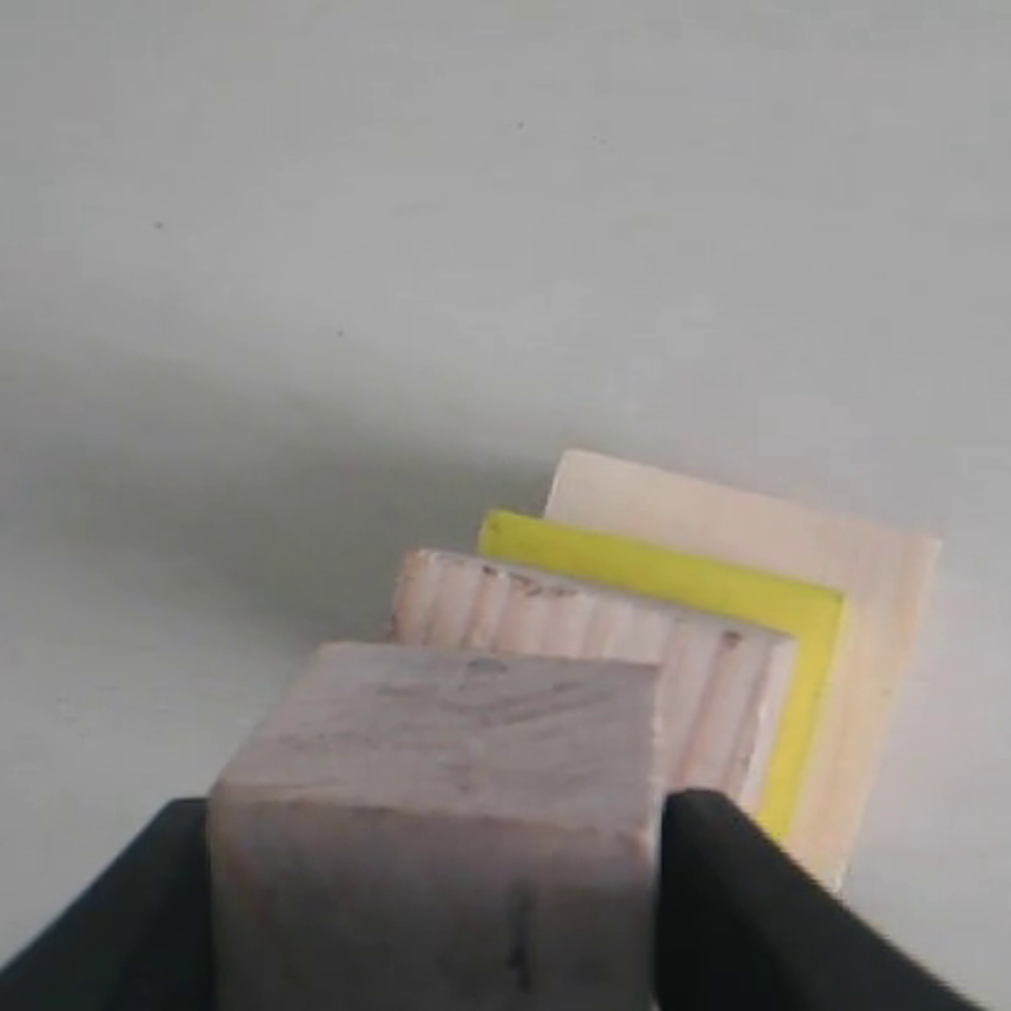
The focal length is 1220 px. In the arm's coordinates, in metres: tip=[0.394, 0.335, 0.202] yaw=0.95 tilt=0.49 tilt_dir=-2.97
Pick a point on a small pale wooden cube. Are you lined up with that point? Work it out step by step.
Small pale wooden cube: at (437, 818)
Where the gripper would land: (446, 890)
Error right in the image ≈ 0.007 m
Error up in the image ≈ 0.012 m
Image right, in the arm's axes = (cos(yaw), sin(yaw)) = (cos(0.95), sin(0.95)) = (0.582, 0.813)
Image up, in the arm's axes = (-sin(yaw), cos(yaw)) = (-0.813, 0.582)
Move = error right · image right + error up · image up = 0.007 · (0.582, 0.813) + 0.012 · (-0.813, 0.582) = (-0.006, 0.013) m
New position = tip + move = (0.394, 0.335) + (-0.006, 0.013) = (0.388, 0.348) m
Distance to move = √((-0.006)² + 0.013²) = 0.014 m
Lined up (within 0.02 m)? 0.014 < 0.02, so yes
